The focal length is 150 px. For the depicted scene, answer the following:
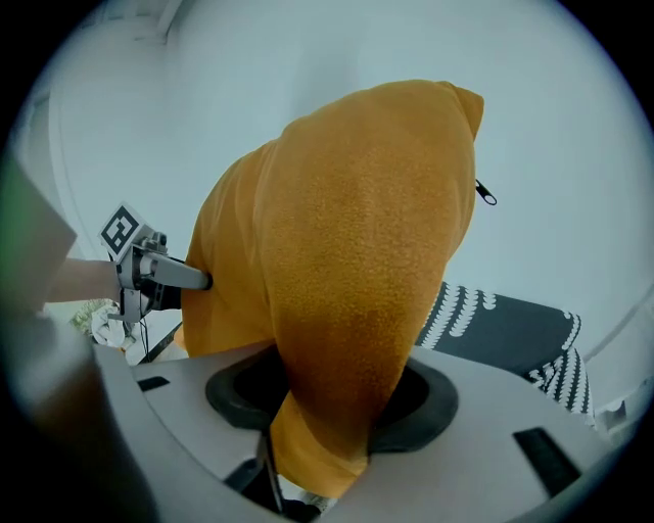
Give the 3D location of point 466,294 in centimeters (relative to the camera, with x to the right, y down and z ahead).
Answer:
(43.3, 10.7, 38.6)

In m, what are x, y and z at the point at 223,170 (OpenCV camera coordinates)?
(-0.582, -0.502, 0.683)

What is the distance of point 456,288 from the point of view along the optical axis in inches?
15.96

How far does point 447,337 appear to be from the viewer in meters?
0.43

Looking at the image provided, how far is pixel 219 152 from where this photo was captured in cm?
64.7

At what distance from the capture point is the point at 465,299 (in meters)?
0.39

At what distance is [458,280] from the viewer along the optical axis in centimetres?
41.2

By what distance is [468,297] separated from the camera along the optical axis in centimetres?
38.1

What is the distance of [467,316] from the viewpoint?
38.1 centimetres

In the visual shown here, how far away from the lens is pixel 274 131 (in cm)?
46.5

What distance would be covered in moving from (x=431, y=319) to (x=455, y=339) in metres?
0.12

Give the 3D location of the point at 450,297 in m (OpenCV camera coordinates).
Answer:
(0.385, 0.117, 0.410)

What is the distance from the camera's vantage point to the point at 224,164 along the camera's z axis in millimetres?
662
